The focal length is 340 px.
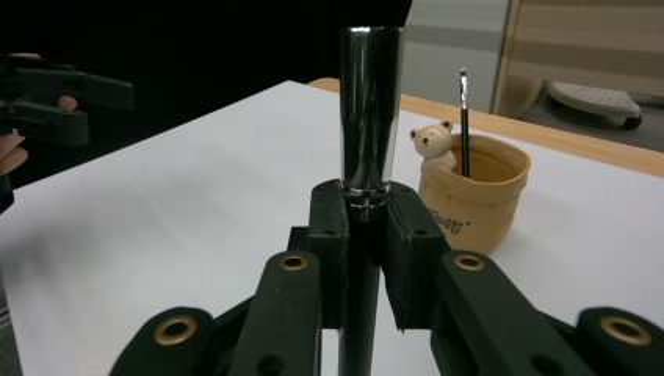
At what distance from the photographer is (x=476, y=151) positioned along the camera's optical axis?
0.29 metres

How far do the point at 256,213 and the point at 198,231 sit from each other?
6.0cm

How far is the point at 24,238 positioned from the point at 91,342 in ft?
0.63

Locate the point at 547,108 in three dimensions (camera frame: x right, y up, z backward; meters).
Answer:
(1.122, 0.410, -1.753)

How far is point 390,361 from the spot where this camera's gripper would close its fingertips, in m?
0.15

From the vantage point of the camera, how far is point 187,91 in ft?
3.90

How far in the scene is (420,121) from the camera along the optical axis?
0.48 metres

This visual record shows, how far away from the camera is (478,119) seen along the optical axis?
0.51m

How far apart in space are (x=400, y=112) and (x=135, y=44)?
92.3 centimetres

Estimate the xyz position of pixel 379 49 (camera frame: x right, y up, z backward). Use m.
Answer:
(0.010, 0.029, -0.071)

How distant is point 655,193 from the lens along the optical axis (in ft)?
1.04

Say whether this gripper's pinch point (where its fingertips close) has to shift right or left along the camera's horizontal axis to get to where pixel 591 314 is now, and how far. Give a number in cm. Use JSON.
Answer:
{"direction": "right", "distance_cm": 3.4}

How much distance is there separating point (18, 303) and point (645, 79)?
1.61 metres

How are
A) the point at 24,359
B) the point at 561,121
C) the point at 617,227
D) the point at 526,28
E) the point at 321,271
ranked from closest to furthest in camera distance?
1. the point at 321,271
2. the point at 24,359
3. the point at 617,227
4. the point at 526,28
5. the point at 561,121

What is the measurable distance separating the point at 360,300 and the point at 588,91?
2.04 m

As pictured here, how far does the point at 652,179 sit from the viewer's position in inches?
13.13

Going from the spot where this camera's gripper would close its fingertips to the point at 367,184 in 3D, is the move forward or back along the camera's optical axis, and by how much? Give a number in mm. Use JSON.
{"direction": "back", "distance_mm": 30}

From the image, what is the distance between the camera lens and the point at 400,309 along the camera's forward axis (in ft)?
0.25

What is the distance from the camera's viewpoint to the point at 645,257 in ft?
0.86

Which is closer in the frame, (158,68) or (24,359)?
(24,359)

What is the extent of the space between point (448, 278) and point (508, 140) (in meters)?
0.41

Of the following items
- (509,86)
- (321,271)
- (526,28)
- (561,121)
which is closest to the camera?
(321,271)

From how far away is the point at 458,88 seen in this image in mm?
1512

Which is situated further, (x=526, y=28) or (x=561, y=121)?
(x=561, y=121)

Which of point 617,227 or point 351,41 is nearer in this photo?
point 351,41

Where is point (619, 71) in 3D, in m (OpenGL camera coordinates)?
(0.983, 0.398, -1.151)

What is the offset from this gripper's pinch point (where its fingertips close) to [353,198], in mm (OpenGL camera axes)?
(-3, 4, 28)
